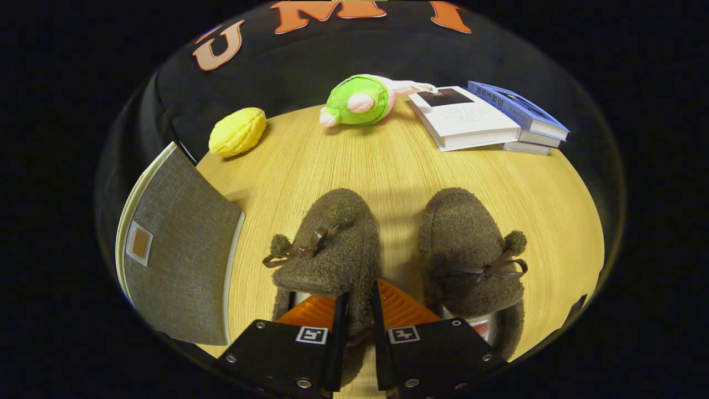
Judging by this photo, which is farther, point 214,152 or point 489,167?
point 214,152

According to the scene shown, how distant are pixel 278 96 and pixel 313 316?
739 millimetres

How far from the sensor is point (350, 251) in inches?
5.02

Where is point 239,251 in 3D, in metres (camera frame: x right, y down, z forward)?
(-0.173, 0.075, 0.214)

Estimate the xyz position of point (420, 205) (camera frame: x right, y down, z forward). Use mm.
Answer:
(75, -2, 216)

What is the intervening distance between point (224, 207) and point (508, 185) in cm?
42.0

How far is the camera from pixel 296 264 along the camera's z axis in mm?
111

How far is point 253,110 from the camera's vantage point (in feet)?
1.165

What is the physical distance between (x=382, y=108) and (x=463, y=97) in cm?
21.6

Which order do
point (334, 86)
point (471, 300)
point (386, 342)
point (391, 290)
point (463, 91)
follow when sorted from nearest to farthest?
point (386, 342), point (471, 300), point (391, 290), point (463, 91), point (334, 86)

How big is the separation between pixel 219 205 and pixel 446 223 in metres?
0.270

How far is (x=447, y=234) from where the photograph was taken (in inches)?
4.86

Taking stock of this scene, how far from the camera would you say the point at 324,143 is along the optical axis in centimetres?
33.8

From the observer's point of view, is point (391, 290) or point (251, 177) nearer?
point (391, 290)

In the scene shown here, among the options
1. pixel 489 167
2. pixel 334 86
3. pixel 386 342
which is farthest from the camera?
pixel 334 86

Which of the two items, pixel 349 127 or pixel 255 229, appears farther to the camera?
pixel 349 127

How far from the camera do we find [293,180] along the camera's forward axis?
284 millimetres

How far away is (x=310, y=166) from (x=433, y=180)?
0.202 m

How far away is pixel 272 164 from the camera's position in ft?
1.072

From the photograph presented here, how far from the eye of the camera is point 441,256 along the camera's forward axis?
114mm

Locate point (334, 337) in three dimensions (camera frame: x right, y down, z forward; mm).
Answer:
(-11, 69, 62)

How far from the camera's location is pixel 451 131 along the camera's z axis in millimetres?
240

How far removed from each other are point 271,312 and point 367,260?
0.475 ft
